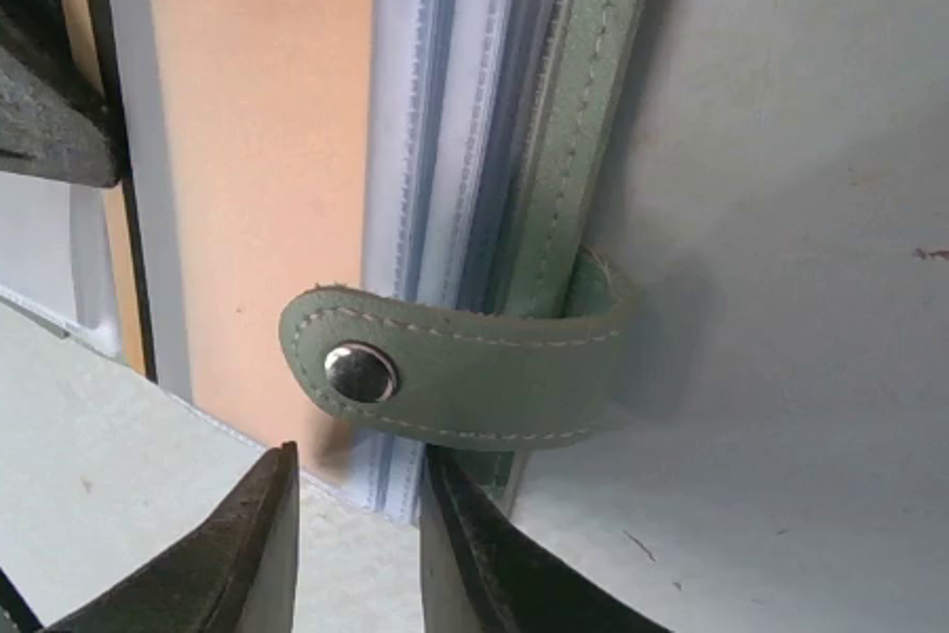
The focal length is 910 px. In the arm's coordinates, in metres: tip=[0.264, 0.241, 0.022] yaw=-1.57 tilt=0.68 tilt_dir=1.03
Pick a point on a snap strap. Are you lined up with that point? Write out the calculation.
Snap strap: pixel (456, 372)
Where the gripper would land if it went straight down: (356, 466)
Gap right in the picture ≈ 0.023 m
Gap up in the picture ≈ 0.033 m
Picture right, in the arm's axes = (cos(yaw), sin(yaw)) = (cos(-1.57), sin(-1.57)) = (0.001, -1.000)
Picture up, in the arm's axes = (-sin(yaw), cos(yaw)) = (1.000, 0.001)
Move = gap right * picture right + gap up * picture up = 0.023 * (0.001, -1.000) + 0.033 * (1.000, 0.001) = (0.033, -0.023) m
Target = tip + move = (0.264, 0.241) + (0.033, -0.023) = (0.297, 0.218) m
Length of the move = sqrt(0.033^2 + (-0.023)^2) = 0.040 m
Lined up (within 0.02 m)? 0.040 >= 0.02, so no
